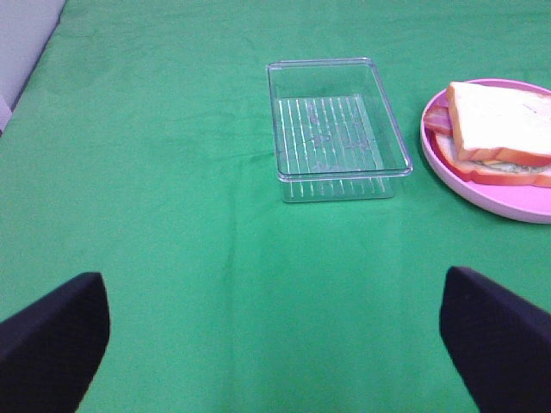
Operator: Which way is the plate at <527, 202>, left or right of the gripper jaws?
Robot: Right
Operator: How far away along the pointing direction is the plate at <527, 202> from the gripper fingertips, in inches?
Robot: Approximately 11.9 in
